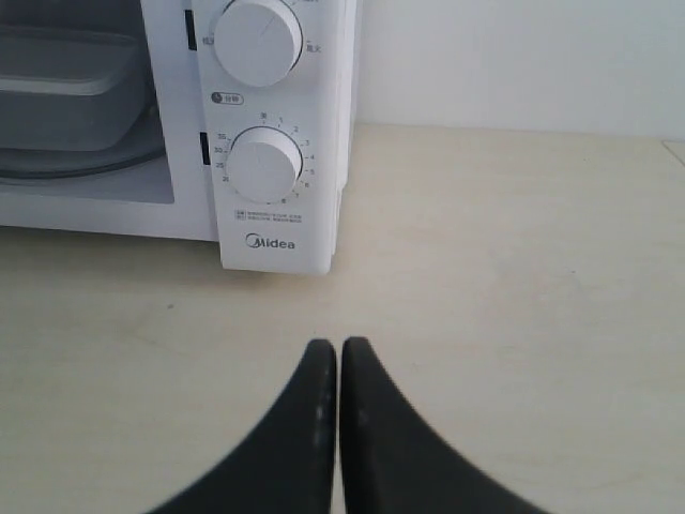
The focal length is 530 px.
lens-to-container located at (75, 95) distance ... 42.3 cm
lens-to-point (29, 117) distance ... 43.5 cm
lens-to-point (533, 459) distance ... 29.6 cm
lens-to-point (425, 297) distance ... 40.6 cm
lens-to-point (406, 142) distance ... 63.6 cm
